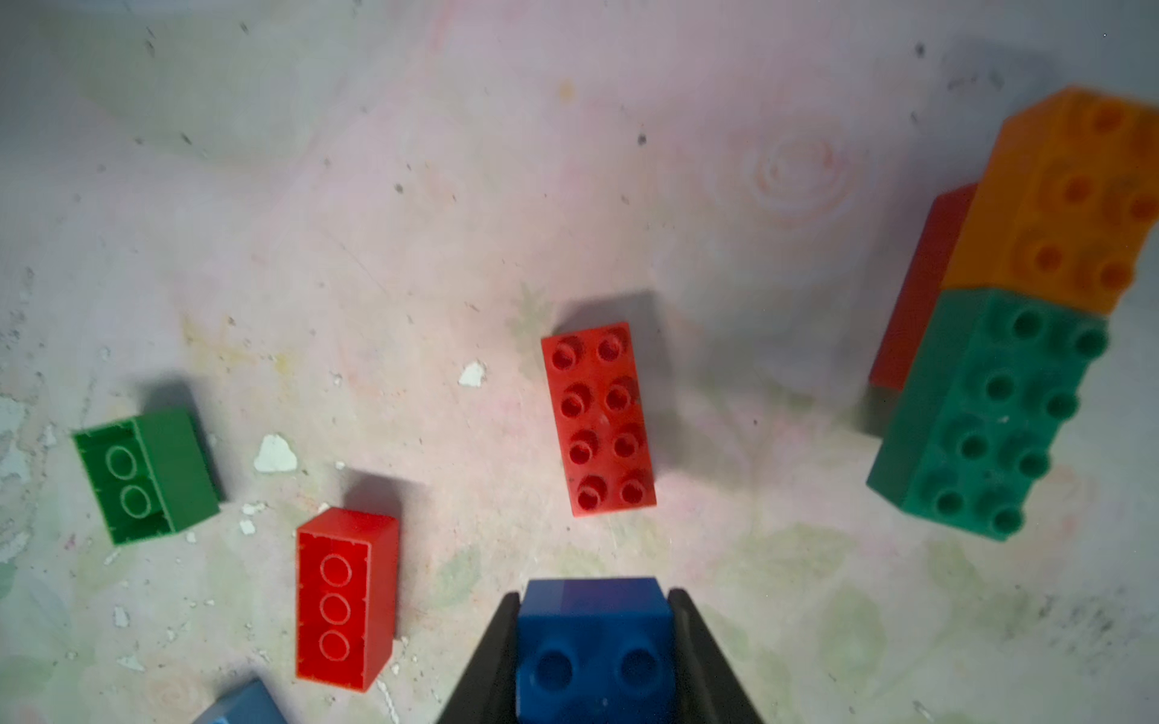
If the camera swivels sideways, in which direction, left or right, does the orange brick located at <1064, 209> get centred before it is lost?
right
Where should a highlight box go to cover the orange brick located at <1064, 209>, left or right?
right
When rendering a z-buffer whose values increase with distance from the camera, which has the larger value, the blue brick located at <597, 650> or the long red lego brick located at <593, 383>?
the long red lego brick
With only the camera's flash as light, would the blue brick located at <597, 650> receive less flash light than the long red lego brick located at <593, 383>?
no
